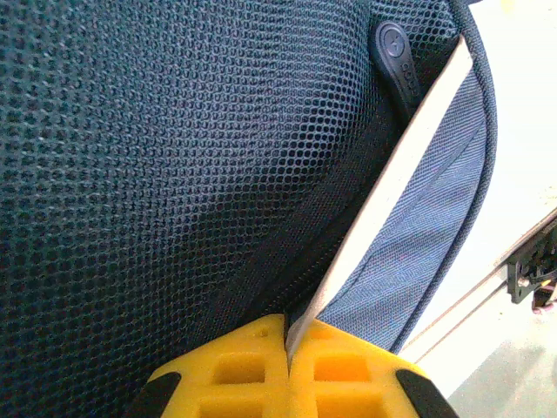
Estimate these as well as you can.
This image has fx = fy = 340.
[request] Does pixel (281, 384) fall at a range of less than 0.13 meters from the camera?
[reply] Yes.
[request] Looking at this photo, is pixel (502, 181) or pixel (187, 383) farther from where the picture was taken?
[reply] Pixel (502, 181).
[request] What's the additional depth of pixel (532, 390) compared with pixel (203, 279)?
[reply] Roughly 0.439 meters.
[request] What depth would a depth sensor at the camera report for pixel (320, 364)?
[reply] Roughly 0.073 meters.
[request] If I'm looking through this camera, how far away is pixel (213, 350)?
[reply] Roughly 0.072 meters.
